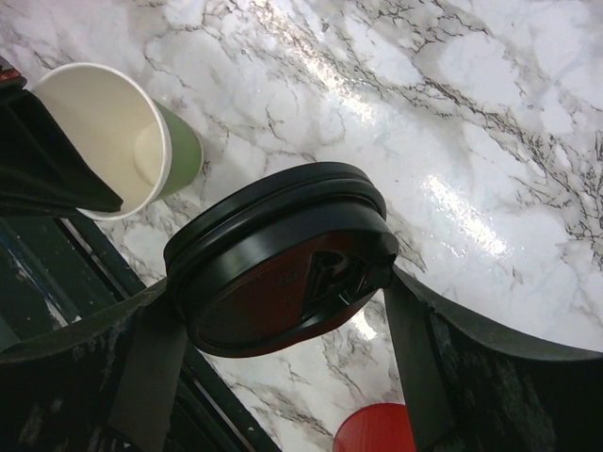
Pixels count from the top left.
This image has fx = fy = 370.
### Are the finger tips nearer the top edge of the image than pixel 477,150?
no

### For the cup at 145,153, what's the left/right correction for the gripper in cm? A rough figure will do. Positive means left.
12

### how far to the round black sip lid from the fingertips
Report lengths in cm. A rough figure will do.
5

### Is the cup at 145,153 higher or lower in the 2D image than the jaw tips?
higher

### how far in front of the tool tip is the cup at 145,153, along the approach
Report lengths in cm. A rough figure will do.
16

